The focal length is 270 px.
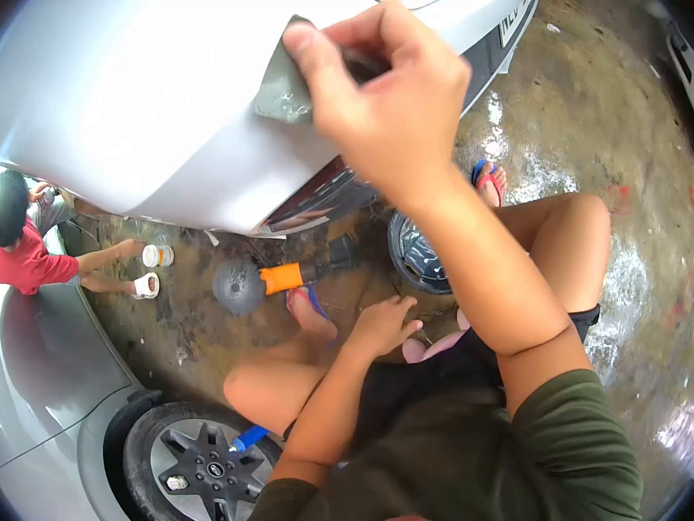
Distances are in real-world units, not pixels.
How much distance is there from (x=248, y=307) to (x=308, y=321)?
189 millimetres

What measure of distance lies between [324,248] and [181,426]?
0.863 metres

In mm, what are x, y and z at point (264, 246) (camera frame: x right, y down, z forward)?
(-301, -50, 946)

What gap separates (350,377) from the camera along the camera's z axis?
1.247ft

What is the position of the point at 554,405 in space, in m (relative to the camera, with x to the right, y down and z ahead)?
(0.165, 0.113, 0.140)

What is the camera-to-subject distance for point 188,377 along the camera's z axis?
101.9 cm

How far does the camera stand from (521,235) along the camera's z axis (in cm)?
44.4

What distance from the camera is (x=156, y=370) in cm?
107.2

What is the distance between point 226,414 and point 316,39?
1.230m

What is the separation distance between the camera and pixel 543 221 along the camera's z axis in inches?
15.34

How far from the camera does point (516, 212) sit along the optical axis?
1.464ft

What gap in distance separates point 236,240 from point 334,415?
81.8cm

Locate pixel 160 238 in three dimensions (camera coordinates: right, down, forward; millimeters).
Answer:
(-894, -108, 1058)

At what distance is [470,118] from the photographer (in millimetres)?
763

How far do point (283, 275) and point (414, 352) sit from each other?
473mm

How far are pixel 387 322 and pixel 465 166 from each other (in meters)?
0.636

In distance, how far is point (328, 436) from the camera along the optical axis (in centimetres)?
33.0

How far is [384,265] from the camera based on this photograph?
2.757ft
